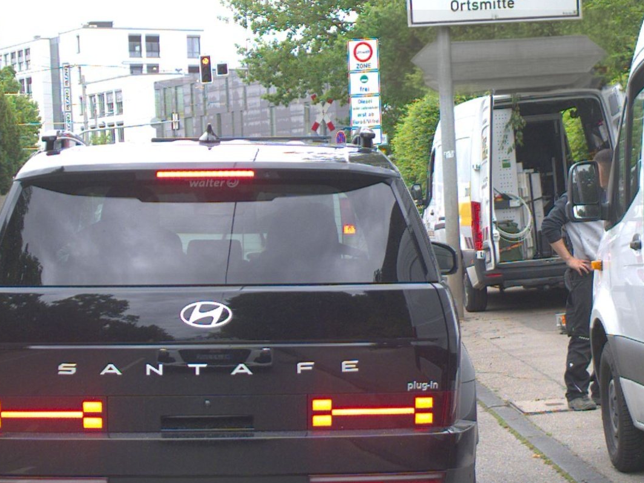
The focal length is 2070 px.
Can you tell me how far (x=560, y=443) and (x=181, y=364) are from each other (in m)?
6.33

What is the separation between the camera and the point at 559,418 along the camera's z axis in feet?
45.7

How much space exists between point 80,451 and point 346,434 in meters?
0.85

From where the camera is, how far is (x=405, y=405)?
6.72m

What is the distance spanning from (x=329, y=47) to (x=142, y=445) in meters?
56.4

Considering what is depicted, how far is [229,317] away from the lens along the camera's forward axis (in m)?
6.60

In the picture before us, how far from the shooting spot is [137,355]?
6.64 metres

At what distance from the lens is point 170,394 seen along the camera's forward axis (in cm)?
669

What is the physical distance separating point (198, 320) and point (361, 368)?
22.1 inches

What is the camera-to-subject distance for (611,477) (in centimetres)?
1088

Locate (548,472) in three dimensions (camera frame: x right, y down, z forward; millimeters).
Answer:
(1260, 1277, 11595)

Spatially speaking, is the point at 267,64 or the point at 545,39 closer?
the point at 545,39

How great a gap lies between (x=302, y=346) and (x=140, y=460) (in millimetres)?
634

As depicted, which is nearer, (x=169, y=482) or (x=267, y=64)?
(x=169, y=482)

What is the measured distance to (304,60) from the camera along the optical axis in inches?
2555

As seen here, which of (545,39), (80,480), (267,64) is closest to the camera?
(80,480)

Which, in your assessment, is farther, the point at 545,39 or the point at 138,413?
the point at 545,39

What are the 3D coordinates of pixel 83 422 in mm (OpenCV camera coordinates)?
(-775, 585, 6722)

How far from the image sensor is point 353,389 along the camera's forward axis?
266 inches

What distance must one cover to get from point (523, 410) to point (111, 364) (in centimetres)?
830

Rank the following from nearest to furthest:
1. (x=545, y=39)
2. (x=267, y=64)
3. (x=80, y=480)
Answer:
(x=80, y=480), (x=545, y=39), (x=267, y=64)

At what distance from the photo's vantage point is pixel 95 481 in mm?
6631

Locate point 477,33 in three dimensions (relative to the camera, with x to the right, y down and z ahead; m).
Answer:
(1.80, -2.40, 24.06)
